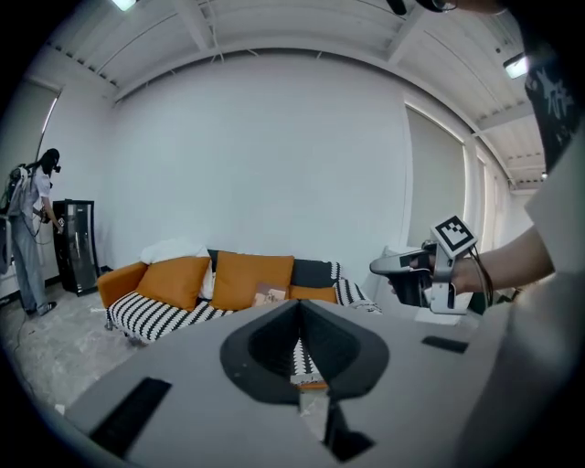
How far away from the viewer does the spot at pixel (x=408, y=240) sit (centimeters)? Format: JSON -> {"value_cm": 110.2}
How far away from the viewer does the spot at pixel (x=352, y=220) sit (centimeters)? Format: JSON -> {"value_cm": 102.0}
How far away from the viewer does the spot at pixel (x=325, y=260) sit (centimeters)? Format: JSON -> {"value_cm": 104.9}
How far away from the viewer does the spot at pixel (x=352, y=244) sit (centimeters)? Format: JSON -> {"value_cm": 104.4}
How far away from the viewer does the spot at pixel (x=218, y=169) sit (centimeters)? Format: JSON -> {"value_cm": 93.0}
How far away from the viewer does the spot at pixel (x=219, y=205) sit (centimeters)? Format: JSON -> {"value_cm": 96.3}
